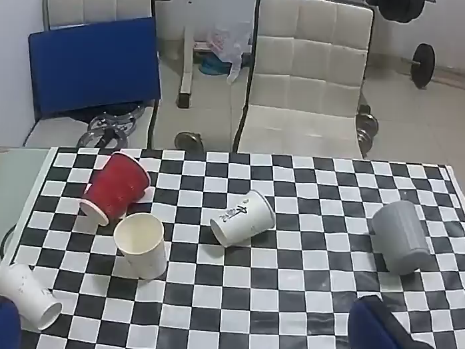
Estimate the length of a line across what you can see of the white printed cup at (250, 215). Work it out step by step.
Physical span ~ 11.1 cm
Endpoints: (214, 235), (270, 205)
Span in the image = sqrt((270 - 214)**2 + (235 - 205)**2) = 64 px
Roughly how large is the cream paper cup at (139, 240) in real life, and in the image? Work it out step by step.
Physical span ~ 11.1 cm
Endpoints: (136, 213), (144, 279)
Span in the image = sqrt((144 - 136)**2 + (279 - 213)**2) = 66 px
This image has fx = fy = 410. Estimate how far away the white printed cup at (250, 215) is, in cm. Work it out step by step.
Distance = focal length * physical span / span in the image = 410 * 11.1 / 64 = 71.1 cm
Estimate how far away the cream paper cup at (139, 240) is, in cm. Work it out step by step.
Distance = focal length * physical span / span in the image = 410 * 11.1 / 66 = 69.0 cm
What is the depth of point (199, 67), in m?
2.967
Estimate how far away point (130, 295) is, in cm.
65.1
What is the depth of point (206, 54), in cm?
294.1
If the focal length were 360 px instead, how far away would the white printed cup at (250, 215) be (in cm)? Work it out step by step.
Distance = focal length * physical span / span in the image = 360 * 11.1 / 64 = 62.4 cm
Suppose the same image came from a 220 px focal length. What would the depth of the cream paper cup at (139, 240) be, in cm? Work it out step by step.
Distance = focal length * physical span / span in the image = 220 * 11.1 / 66 = 37.0 cm
